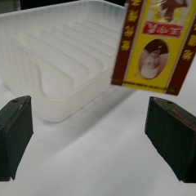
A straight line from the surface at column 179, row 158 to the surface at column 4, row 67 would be 21.3cm long.
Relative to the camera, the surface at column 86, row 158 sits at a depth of 19.5cm.
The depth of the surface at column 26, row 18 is 24.6cm.
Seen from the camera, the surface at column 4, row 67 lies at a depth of 21.3cm.
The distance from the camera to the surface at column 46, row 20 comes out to 27.5cm.
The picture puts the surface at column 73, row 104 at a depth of 21.5cm.
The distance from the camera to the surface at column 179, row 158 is 8.0cm.
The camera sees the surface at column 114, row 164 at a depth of 19.7cm.
